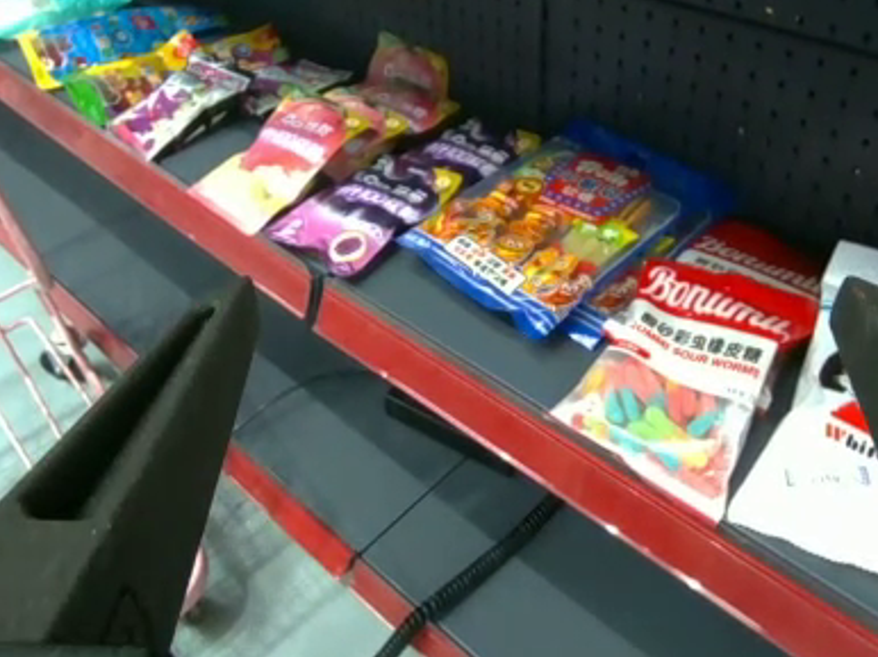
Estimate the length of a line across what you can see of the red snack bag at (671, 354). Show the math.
True size: about 11.1 cm
Opposite edges: (614, 318), (755, 406)
Size in pixels = sqrt((755 - 614)^2 + (406 - 318)^2) = 166 px
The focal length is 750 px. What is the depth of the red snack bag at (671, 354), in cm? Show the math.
Distance = focal length * true size / size in pixels = 750 * 11.1 / 166 = 50.2 cm
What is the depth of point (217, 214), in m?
0.68
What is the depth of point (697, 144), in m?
0.64
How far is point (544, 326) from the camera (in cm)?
52.0
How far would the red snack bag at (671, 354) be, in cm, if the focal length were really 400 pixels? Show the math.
Distance = focal length * true size / size in pixels = 400 * 11.1 / 166 = 26.7 cm
